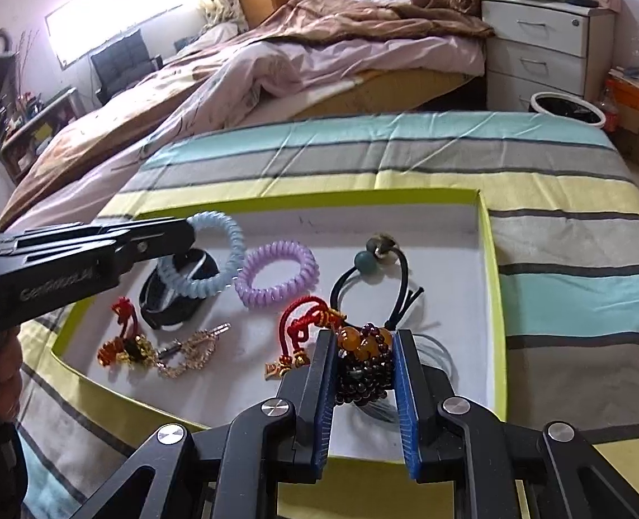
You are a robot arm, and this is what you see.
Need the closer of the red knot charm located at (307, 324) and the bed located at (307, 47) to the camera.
The red knot charm
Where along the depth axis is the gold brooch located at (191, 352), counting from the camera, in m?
Around 0.193m
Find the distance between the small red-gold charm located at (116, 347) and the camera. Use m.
Around 0.206m
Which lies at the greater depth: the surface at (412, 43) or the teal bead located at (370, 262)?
The surface at (412, 43)
